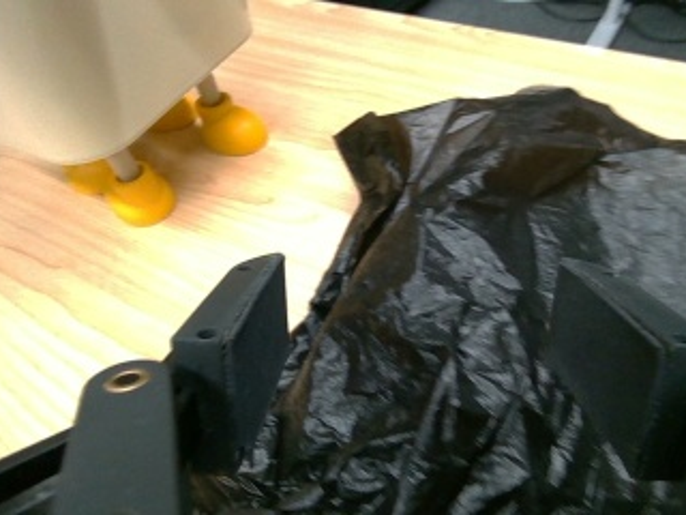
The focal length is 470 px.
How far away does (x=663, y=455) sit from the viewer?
0.218ft

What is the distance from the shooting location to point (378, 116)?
0.805ft

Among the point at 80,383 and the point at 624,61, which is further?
the point at 624,61

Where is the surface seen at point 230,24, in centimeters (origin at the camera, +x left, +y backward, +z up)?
(6.1, -25.7, 12.7)

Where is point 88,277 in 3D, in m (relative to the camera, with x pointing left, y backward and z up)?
(0.142, -0.273, -0.011)

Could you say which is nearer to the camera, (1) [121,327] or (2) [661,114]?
(1) [121,327]

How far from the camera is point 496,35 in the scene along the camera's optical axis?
37.1 cm

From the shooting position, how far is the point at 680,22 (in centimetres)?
144.2

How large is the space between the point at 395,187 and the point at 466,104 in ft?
0.192

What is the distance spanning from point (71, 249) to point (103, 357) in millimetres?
85

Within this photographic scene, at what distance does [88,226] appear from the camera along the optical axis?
0.299 m

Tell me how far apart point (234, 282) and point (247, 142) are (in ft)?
0.790

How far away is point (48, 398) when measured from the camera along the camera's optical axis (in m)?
0.229

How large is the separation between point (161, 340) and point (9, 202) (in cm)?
17.4

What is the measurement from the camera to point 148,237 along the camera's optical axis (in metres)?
0.286

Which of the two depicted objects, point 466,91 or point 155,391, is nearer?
point 155,391

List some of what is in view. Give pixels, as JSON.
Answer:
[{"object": "bag", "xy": [483, 301]}]

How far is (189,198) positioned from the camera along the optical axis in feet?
0.988
